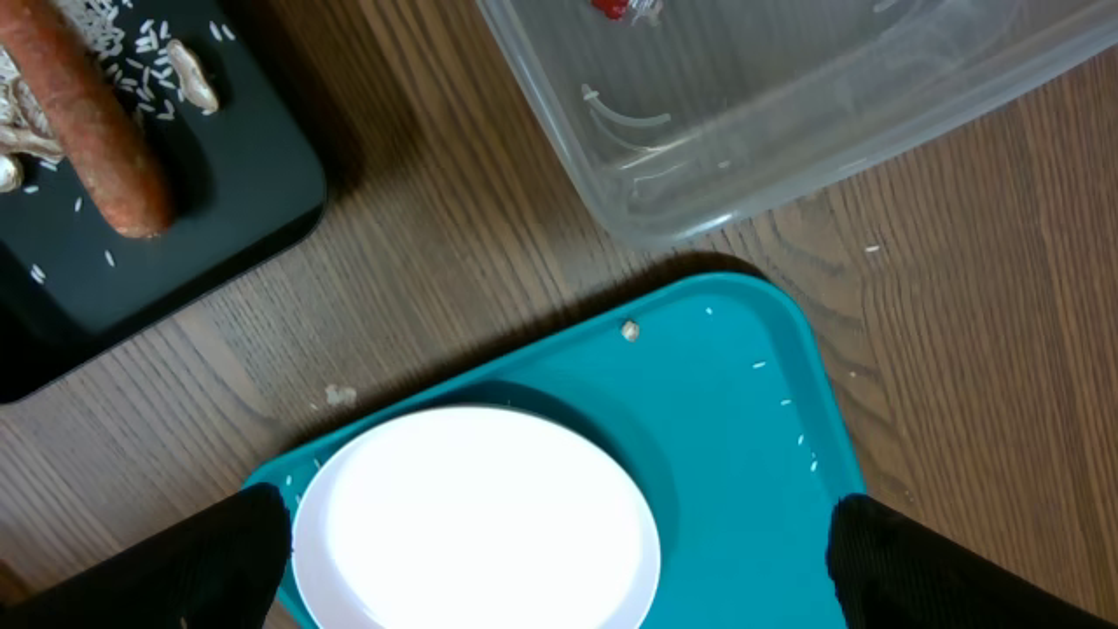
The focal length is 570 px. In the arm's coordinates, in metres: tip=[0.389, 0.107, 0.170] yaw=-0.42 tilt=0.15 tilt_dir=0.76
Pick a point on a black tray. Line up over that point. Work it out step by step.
Black tray: pixel (238, 158)
Going straight down, the gripper lands at: (540, 269)
Gap right in the image ≈ -0.129 m
Gap up in the image ≈ 0.050 m
Image right, in the arm's axes = (cos(yaw), sin(yaw)) = (cos(-0.42), sin(-0.42)) = (0.913, -0.408)
Image up, in the arm's axes = (-sin(yaw), cos(yaw)) = (0.408, 0.913)
Move = gap right × image right + gap up × image up = -0.129 × (0.913, -0.408) + 0.050 × (0.408, 0.913) = (-0.097, 0.098) m
Goal = tip + move = (0.389, 0.107) + (-0.097, 0.098) = (0.292, 0.205) m
Distance to move = √((-0.097)² + 0.098²) = 0.138 m
Already lined up (within 0.02 m)? 0.138 ≥ 0.02, so no
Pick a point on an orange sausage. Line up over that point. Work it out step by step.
Orange sausage: pixel (110, 156)
Going straight down, the gripper lands at: (540, 269)
Gap right in the image ≈ -0.165 m
Gap up in the image ≈ 0.051 m
Image right, in the arm's axes = (cos(yaw), sin(yaw)) = (cos(-0.42), sin(-0.42)) = (0.913, -0.408)
Image up, in the arm's axes = (-sin(yaw), cos(yaw)) = (0.408, 0.913)
Move = gap right × image right + gap up × image up = -0.165 × (0.913, -0.408) + 0.051 × (0.408, 0.913) = (-0.130, 0.114) m
Goal = tip + move = (0.389, 0.107) + (-0.130, 0.114) = (0.259, 0.221) m
Distance to move = √((-0.130)² + 0.114²) = 0.173 m
Already lined up (within 0.02 m)? 0.173 ≥ 0.02, so no
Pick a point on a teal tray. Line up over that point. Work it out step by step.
Teal tray: pixel (701, 400)
Going straight down, the gripper lands at: (540, 269)
Gap right in the image ≈ 0.079 m
Gap up in the image ≈ -0.067 m
Image right, in the arm's axes = (cos(yaw), sin(yaw)) = (cos(-0.42), sin(-0.42)) = (0.913, -0.408)
Image up, in the arm's axes = (-sin(yaw), cos(yaw)) = (0.408, 0.913)
Move = gap right × image right + gap up × image up = 0.079 × (0.913, -0.408) + (-0.067) × (0.408, 0.913) = (0.045, -0.093) m
Goal = tip + move = (0.389, 0.107) + (0.045, -0.093) = (0.434, 0.014) m
Distance to move = √(0.045² + (-0.093)²) = 0.103 m
Already lined up (within 0.02 m)? 0.103 ≥ 0.02, so no
